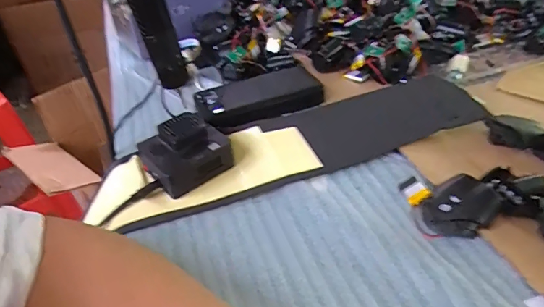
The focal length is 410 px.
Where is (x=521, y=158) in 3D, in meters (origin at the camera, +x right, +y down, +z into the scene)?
(0.262, 0.006, 0.428)

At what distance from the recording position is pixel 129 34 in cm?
70.2

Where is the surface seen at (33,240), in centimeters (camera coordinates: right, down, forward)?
(-15.9, 5.8, 27.3)

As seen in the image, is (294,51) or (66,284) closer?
(66,284)

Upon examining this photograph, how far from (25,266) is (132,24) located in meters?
0.484

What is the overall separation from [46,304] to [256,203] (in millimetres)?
189

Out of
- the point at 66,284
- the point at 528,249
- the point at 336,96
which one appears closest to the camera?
the point at 66,284

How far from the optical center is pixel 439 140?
432mm

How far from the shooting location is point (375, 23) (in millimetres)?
580

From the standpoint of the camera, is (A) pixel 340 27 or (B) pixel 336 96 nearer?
(B) pixel 336 96

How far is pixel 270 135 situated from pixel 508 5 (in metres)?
0.449

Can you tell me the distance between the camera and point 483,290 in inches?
11.54

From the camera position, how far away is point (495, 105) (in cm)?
50.7

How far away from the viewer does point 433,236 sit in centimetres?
33.8

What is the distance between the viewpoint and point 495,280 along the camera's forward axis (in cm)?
30.1

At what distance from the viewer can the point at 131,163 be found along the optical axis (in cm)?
45.7

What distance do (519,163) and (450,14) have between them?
30.3cm

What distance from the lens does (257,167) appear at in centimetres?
41.7

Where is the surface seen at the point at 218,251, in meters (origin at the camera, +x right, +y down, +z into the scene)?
(-0.045, 0.082, 0.342)

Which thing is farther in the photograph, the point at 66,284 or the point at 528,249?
the point at 528,249

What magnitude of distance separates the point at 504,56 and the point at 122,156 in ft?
1.752

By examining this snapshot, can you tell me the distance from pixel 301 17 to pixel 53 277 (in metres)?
0.496

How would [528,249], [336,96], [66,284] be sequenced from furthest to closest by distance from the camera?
[336,96] → [528,249] → [66,284]
